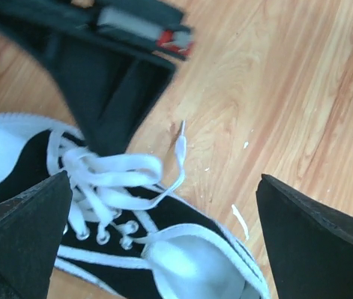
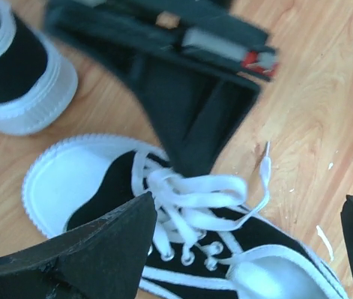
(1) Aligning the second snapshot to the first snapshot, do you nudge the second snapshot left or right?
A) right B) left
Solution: B) left
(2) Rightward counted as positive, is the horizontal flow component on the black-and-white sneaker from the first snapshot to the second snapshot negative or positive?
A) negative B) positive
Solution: B) positive
